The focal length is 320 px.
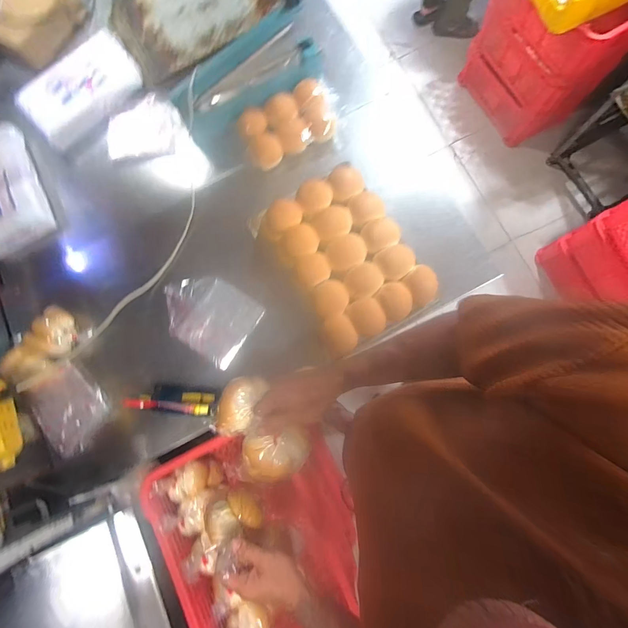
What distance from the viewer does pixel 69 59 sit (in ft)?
3.019

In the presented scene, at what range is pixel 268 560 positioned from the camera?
0.489 m

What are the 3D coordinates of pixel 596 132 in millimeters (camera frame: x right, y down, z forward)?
(1256, -807, 1403)

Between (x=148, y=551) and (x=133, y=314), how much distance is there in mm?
589

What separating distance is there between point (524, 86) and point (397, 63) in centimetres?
68.5

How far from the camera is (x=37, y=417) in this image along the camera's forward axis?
774 millimetres

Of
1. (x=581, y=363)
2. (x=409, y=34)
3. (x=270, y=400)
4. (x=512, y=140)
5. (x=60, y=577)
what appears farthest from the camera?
(x=409, y=34)

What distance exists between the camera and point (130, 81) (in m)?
0.926

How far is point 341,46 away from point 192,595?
1538 millimetres

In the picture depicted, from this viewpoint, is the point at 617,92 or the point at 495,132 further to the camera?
the point at 495,132

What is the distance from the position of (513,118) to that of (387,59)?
75.3 cm

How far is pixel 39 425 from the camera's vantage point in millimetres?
777

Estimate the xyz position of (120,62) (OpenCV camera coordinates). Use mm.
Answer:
(-568, -739, 925)

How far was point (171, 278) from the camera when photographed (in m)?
0.840

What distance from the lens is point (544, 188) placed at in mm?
1585

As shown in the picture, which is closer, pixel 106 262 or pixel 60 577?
pixel 60 577

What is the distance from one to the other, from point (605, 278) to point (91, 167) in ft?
5.928

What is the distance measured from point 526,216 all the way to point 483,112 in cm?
63.7

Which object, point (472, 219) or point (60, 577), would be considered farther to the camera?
point (472, 219)

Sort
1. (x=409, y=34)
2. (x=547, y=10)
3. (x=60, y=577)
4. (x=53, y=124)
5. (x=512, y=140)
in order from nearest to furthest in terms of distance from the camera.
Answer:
(x=60, y=577)
(x=53, y=124)
(x=547, y=10)
(x=512, y=140)
(x=409, y=34)

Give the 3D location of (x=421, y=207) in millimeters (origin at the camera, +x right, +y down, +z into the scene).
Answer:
(281, -278, 824)

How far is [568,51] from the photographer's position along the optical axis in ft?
3.938

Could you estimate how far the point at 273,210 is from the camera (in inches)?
30.57
